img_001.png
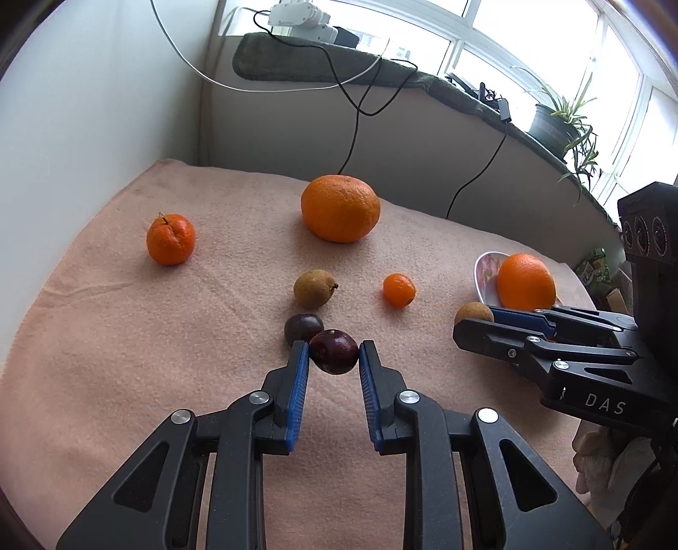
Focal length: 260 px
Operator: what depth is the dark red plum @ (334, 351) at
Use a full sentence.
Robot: The z-distance from the camera to the dark red plum @ (334, 351) is 0.11 m.
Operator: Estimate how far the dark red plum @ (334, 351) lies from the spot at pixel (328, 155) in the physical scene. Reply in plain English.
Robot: Straight-line distance, the spot at pixel (328, 155) to the dark red plum @ (334, 351): 0.38 m.
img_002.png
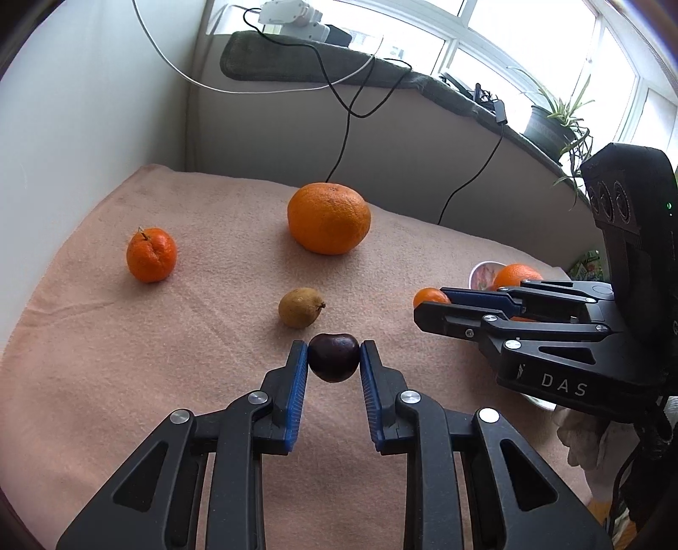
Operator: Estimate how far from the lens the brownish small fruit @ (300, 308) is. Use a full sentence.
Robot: The depth of the brownish small fruit @ (300, 308) is 0.16 m.
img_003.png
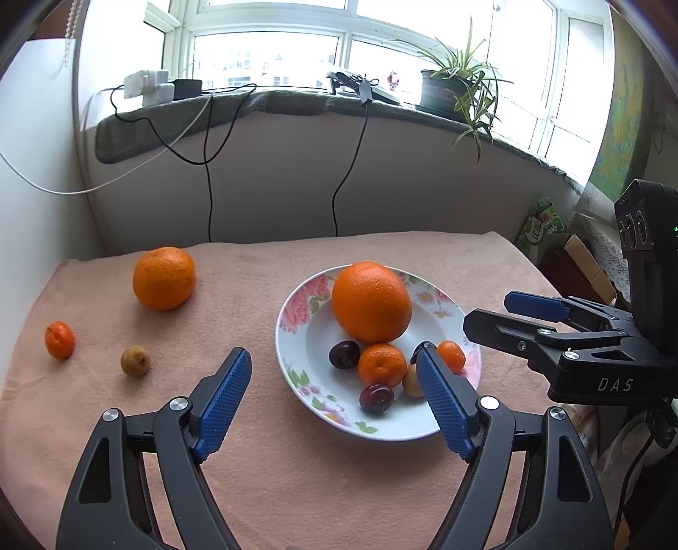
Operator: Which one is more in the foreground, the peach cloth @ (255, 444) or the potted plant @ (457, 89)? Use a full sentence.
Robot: Of the peach cloth @ (255, 444) and the potted plant @ (457, 89), the one in front from the camera's view is the peach cloth.
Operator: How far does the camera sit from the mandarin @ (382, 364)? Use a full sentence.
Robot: The depth of the mandarin @ (382, 364) is 0.18 m.
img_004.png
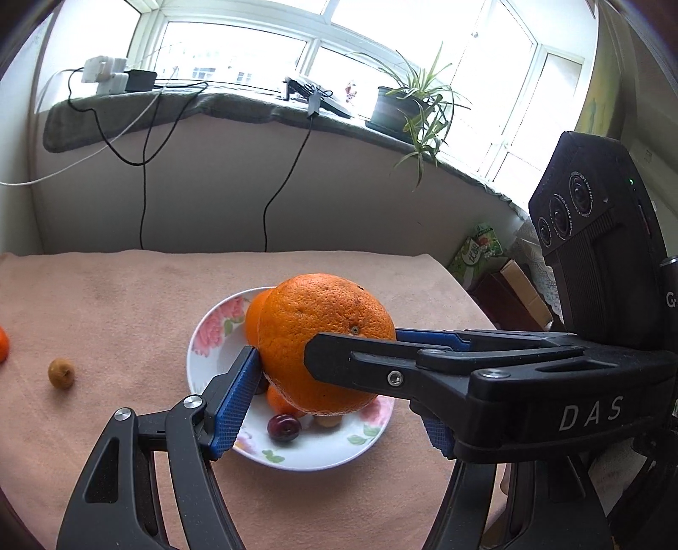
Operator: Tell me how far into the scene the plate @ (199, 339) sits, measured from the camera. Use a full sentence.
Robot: From the lens, the plate @ (199, 339) is about 0.19 m away.
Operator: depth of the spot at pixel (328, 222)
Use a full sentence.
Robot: Along the camera's viewing axis, the spot at pixel (328, 222) is 0.54 m out.
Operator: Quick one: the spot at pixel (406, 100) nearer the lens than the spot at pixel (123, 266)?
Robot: no
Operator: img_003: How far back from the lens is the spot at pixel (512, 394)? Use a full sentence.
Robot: The photo places the spot at pixel (512, 394) at a depth of 0.19 m.
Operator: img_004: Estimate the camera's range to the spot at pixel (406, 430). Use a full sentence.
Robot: The distance between the lens and the spot at pixel (406, 430) is 0.21 m.
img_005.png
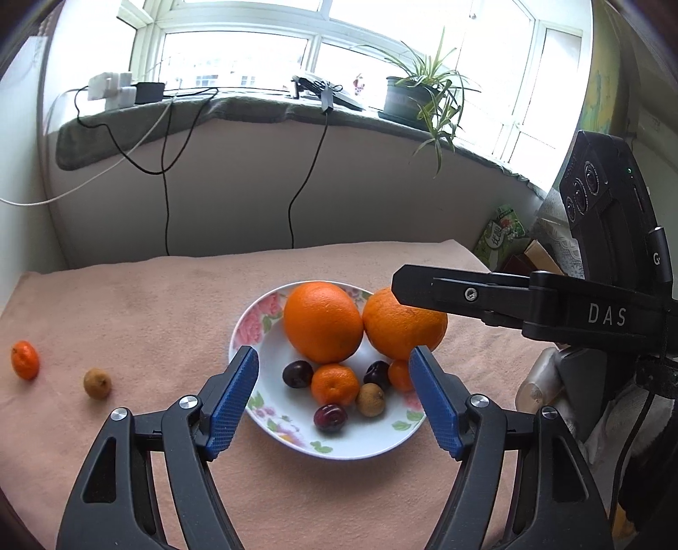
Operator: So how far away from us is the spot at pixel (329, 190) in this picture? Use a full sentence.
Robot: The spot at pixel (329, 190) is at a depth of 0.47 m.
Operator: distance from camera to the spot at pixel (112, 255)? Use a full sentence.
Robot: The distance between the camera and the spot at pixel (112, 255) comes out to 0.36 m.
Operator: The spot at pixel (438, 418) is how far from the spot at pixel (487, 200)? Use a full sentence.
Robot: From the spot at pixel (487, 200) to the spot at pixel (438, 418) it is 0.82 m.
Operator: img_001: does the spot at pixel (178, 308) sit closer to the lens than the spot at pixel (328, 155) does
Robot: yes
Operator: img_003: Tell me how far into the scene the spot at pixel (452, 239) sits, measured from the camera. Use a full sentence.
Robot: From where the picture was taken, the spot at pixel (452, 239) is about 0.41 m away.
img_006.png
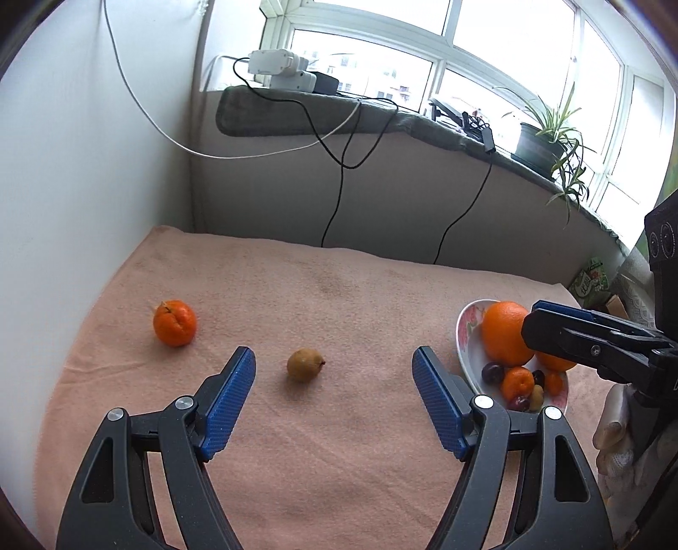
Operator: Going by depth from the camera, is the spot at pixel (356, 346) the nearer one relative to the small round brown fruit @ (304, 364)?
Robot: no
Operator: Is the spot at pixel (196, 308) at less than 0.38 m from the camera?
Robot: yes
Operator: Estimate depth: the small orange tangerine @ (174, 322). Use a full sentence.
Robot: Seen from the camera, the small orange tangerine @ (174, 322) lies at a depth of 0.18 m.
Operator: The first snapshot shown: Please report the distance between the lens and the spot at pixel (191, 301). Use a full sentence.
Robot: Looking through the camera, the spot at pixel (191, 301) is about 0.16 m away.
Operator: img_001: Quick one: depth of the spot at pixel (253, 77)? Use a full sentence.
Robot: The z-distance from the camera to the spot at pixel (253, 77) is 0.30 m.
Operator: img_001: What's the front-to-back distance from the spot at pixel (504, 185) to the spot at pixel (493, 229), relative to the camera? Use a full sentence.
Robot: Taking the spot at pixel (504, 185) as the reference, the spot at pixel (493, 229) is farther away by 0.08 m.
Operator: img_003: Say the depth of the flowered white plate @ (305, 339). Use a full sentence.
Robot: Judging by eye, the flowered white plate @ (305, 339) is 0.21 m from the camera.
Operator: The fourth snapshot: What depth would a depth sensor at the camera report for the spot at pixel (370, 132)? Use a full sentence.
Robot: From where the picture was taken, the spot at pixel (370, 132) is about 0.44 m away.
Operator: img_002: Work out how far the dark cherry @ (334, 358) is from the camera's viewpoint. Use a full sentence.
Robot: Seen from the camera, the dark cherry @ (334, 358) lies at a depth of 0.11 m.
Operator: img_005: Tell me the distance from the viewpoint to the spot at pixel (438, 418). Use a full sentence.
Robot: The spot at pixel (438, 418) appears at a camera distance of 0.07 m.
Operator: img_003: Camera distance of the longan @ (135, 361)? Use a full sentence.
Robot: The longan @ (135, 361) appears at a camera distance of 0.16 m.
